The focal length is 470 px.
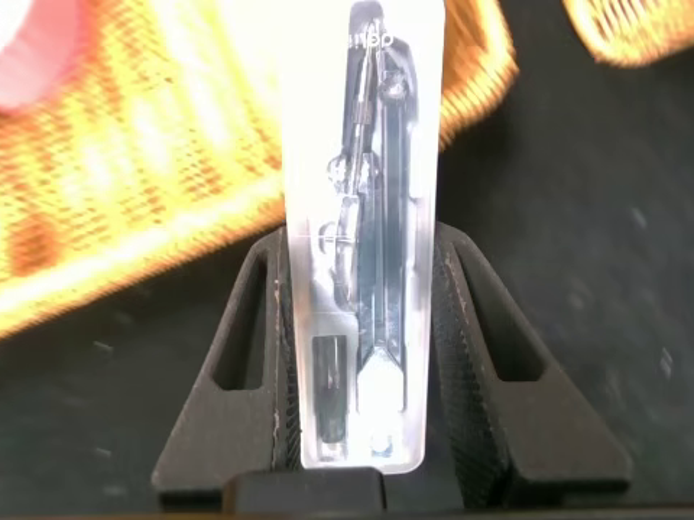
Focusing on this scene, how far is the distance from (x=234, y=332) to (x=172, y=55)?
184 millimetres

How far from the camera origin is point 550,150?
23.9cm

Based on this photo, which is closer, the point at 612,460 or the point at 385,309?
the point at 612,460

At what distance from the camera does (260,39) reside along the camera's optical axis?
0.224m

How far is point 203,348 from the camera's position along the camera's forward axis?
226mm

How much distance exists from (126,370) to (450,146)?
0.195 metres

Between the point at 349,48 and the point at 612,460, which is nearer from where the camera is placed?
the point at 612,460

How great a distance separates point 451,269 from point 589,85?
19.1 centimetres

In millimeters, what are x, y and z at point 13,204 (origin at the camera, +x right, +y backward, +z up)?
(-159, -212, 27)

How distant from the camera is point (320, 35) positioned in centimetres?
10.1

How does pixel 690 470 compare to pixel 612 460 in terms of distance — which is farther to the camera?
pixel 690 470

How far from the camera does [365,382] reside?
0.125 m

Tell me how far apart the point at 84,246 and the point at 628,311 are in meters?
0.268

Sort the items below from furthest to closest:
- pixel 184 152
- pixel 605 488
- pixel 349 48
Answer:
pixel 184 152
pixel 349 48
pixel 605 488

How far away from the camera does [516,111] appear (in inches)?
9.39

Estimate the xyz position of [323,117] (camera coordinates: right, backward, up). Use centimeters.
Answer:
(-0.6, -10.6, 3.3)

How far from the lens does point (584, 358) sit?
0.783 ft

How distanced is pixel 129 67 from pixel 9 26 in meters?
0.058

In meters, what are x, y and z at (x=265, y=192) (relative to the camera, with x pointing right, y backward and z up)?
(-0.029, -0.165, 0.024)

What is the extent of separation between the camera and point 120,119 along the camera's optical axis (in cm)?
21.7

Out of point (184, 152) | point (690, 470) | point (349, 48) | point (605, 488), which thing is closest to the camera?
point (605, 488)

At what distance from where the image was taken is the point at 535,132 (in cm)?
23.9

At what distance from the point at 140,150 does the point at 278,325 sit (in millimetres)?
166
